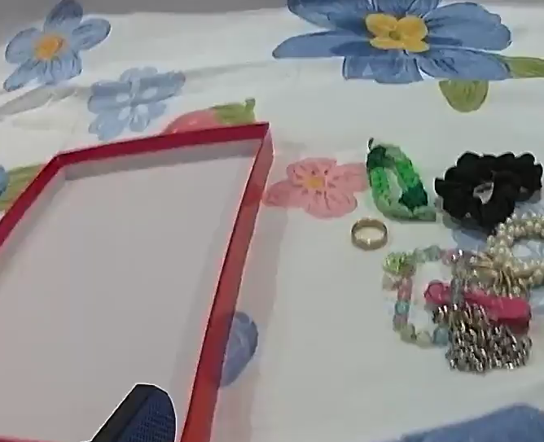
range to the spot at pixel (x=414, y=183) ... 34.0 cm
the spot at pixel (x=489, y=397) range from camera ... 20.1 cm
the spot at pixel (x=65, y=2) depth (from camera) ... 57.0 cm
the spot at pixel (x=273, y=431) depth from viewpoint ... 20.9 cm
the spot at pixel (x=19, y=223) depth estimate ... 40.3 cm
